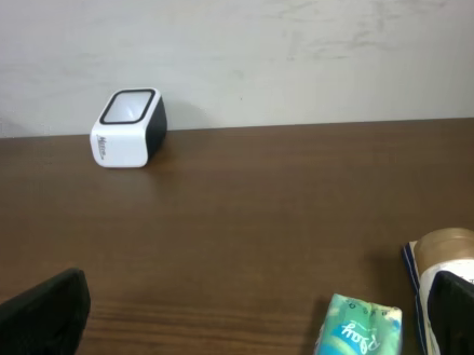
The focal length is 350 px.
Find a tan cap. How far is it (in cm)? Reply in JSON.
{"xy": [446, 245], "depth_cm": 25.0}
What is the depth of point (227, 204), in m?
0.433
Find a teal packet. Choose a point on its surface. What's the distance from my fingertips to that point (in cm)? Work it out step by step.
Where the fingertips would meet: pixel (256, 288), depth ≈ 9.5 cm
Teal packet: pixel (362, 326), depth ≈ 23.4 cm
Ahead = object depth - fingertip depth = 23.4 - 9.5 = 13.9 cm
Right of the fingertips ≈ 7.1 cm
Down from the fingertips ≈ 7.7 cm
Straight-line distance = √(ahead² + right² + down²) = √(13.9² + 7.1² + 7.7²) = 17.4 cm
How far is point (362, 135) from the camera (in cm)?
57.1
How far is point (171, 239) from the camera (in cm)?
38.4
